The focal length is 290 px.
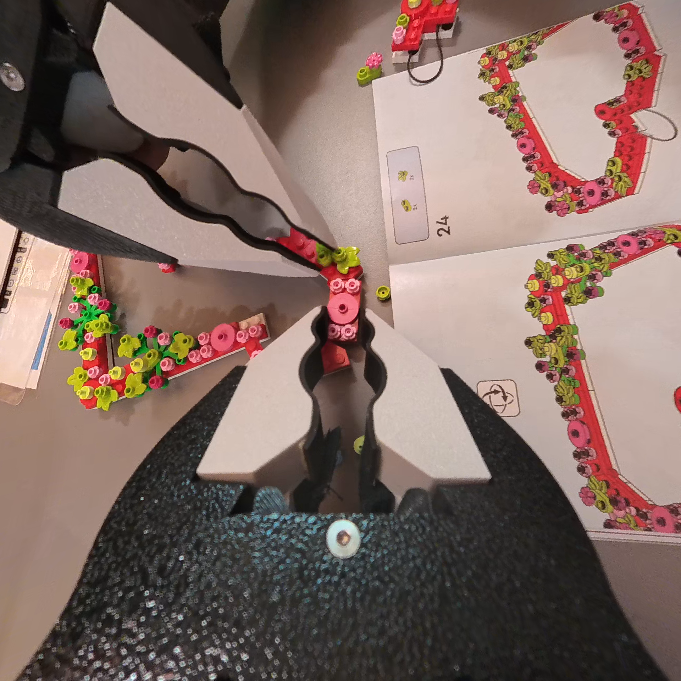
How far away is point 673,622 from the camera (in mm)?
103

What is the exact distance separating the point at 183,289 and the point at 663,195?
0.844 feet

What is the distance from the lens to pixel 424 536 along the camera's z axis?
0.050 m

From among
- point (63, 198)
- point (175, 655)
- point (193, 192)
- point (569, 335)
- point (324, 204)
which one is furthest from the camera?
point (193, 192)

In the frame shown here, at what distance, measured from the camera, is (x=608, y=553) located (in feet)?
0.365

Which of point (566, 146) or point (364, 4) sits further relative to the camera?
point (364, 4)

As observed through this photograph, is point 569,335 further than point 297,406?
Yes

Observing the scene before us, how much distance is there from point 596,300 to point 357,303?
0.348ft

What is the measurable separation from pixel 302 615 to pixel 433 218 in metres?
0.158

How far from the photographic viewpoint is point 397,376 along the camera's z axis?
9.1 centimetres

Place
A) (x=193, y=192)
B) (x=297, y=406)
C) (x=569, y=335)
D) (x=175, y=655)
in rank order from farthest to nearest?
(x=193, y=192), (x=569, y=335), (x=297, y=406), (x=175, y=655)

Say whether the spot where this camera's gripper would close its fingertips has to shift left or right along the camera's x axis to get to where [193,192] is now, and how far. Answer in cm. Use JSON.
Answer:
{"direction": "left", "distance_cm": 10.4}

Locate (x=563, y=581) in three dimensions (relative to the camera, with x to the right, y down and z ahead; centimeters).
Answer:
(3.8, 4.1, 4.8)

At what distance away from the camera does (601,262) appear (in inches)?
5.05

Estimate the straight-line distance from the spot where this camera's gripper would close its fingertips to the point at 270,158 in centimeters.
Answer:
7.4

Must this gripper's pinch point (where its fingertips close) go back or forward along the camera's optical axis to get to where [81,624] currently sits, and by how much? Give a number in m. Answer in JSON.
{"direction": "back", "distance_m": 0.109}

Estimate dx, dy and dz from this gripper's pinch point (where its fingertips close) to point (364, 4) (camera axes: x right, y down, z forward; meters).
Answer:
(0.016, -0.211, 0.041)

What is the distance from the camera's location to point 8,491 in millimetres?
195

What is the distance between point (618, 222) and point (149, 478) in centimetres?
20.1

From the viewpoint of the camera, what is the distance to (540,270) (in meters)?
0.135

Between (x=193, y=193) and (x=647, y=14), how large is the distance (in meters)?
0.272

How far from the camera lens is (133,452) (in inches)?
6.94

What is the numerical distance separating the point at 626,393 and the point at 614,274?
0.169 feet

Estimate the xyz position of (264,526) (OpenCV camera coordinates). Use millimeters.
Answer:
(-14, 33, 51)

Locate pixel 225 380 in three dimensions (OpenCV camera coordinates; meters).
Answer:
(-0.036, 0.013, 0.089)

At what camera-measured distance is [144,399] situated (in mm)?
181
